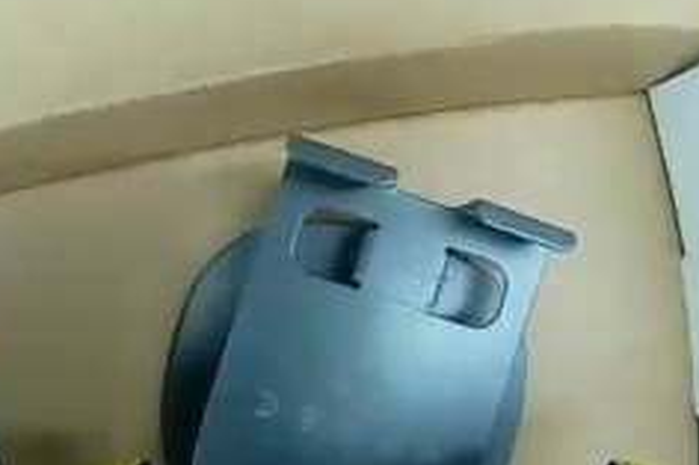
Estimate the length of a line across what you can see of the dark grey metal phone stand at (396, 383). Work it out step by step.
Actual span ≈ 8.4 cm
Endpoints: (186, 309), (515, 426)
Span in pixels = √((515 - 186)² + (426 - 309)²) = 349 px
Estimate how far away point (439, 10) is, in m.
0.108
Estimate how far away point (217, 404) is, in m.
0.123
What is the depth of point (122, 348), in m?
0.142
